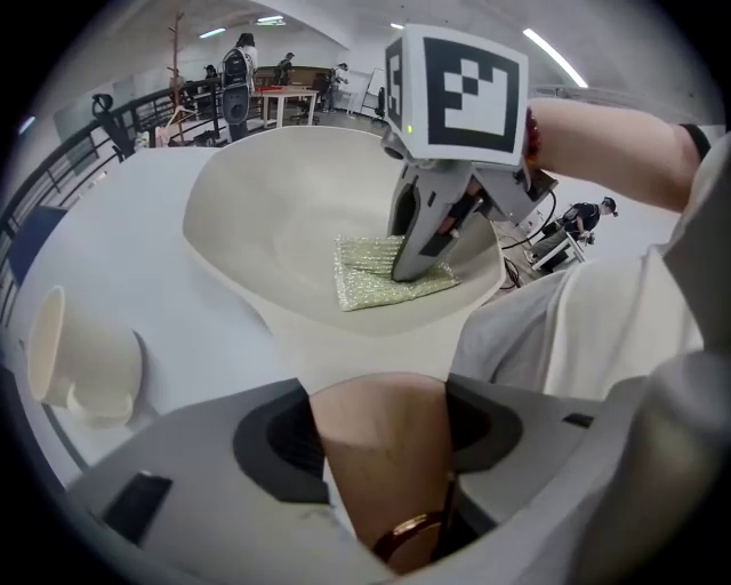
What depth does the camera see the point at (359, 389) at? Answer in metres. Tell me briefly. Approximately 0.074 m.
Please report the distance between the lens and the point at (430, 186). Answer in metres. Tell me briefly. About 0.106 m from the camera.
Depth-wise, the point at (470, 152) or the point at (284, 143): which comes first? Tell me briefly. The point at (470, 152) is nearer.
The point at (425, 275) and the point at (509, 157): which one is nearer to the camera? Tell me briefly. The closer one is the point at (509, 157).
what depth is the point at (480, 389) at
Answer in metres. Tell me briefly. The camera is 0.072 m from the point at (480, 389).
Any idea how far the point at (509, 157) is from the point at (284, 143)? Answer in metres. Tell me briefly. It's about 0.255 m.
